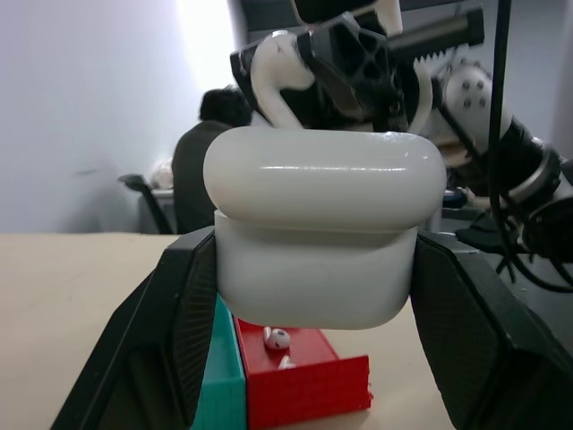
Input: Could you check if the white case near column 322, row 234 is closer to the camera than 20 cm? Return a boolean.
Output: True
